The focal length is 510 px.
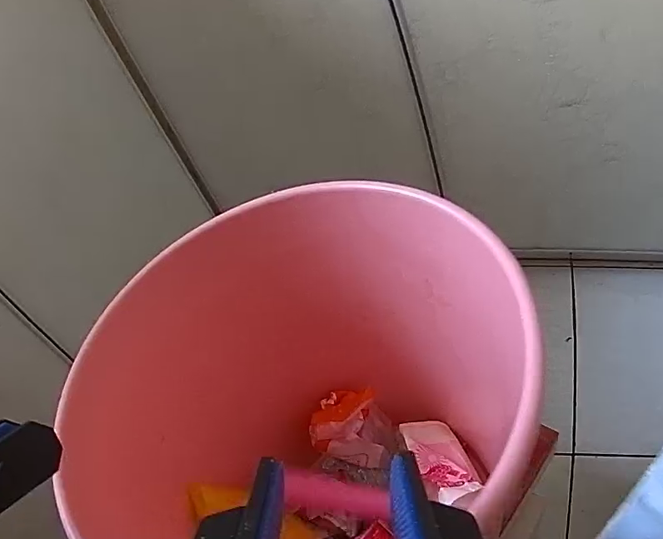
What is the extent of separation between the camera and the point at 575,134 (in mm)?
583

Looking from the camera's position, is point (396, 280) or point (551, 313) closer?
point (396, 280)

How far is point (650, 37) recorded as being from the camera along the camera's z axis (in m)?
0.45

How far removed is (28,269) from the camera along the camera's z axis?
1.695 ft

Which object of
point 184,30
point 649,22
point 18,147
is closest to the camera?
point 649,22

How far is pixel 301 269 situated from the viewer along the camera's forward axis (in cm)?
30.3

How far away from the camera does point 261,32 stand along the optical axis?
0.59m

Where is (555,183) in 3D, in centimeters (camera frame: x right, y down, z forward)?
(30.3, -12.4, 64.8)

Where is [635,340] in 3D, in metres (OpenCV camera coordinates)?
(0.447, 0.091, 0.652)

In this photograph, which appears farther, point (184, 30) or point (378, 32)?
point (184, 30)

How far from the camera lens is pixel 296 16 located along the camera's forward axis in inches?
22.35

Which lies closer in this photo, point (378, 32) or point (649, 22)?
point (649, 22)

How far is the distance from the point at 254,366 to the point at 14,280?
13.92 inches

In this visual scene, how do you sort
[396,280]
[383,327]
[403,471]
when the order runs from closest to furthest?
[403,471]
[396,280]
[383,327]

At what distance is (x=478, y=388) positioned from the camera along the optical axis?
0.29 m

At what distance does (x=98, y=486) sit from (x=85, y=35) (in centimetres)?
61.2

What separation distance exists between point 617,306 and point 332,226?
61.3 cm

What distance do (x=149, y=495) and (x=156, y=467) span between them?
0.73 inches

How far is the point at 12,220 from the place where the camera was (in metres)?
0.50

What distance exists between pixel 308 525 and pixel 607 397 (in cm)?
50.2

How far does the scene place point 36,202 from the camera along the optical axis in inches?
20.78

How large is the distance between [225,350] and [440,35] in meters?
0.44

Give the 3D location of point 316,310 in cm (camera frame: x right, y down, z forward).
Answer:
(-0.9, 2.6, 32.2)
